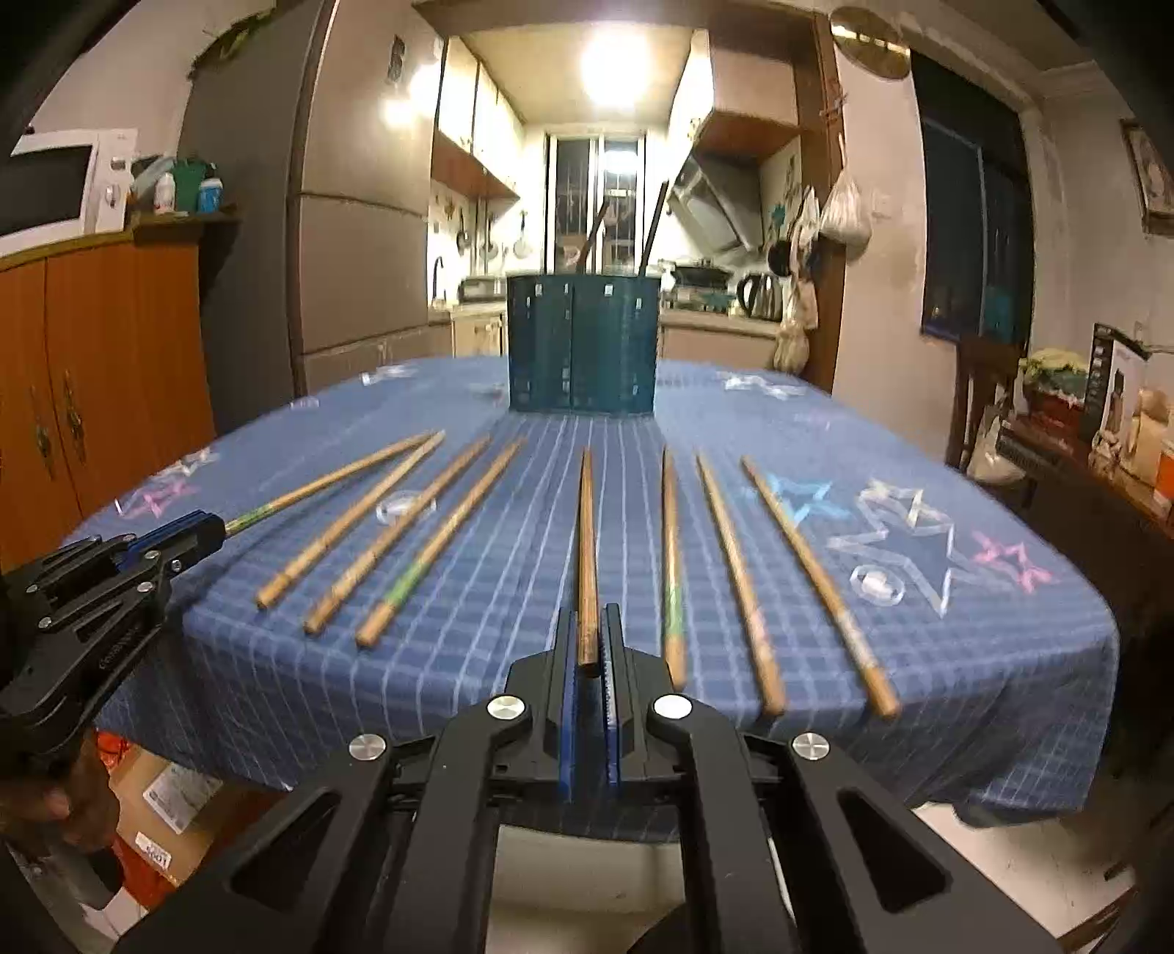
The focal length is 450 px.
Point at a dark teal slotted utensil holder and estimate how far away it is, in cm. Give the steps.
Position in the image: (582, 340)
Opposite edges: (507, 340), (656, 346)
Size in the image = sqrt((656 - 507)**2 + (346 - 340)**2) = 149 px
Physical size ~ 14.3 cm
Depth = focal length * physical size / size in the image = 450 * 14.3 / 149 = 43.2 cm
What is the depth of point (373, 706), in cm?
13.1
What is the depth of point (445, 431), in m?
0.381
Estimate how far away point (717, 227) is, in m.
2.152
